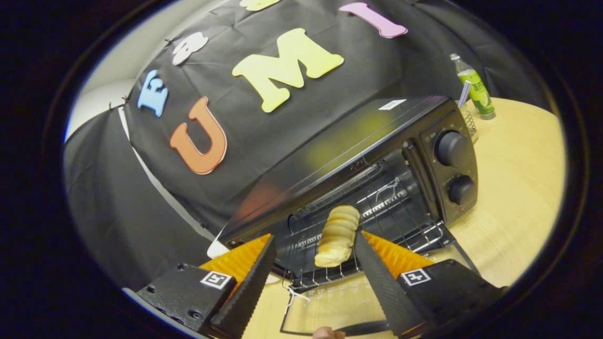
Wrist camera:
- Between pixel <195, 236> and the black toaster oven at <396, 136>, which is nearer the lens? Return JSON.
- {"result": "black toaster oven at <396, 136>"}
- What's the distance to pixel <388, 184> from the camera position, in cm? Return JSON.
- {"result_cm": 30.4}
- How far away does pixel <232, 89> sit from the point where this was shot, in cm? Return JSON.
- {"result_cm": 56.5}
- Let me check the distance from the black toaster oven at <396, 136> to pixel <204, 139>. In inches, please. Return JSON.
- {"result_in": 28.0}
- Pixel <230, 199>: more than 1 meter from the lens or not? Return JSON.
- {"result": false}
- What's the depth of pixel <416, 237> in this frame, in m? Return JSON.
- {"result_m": 0.173}
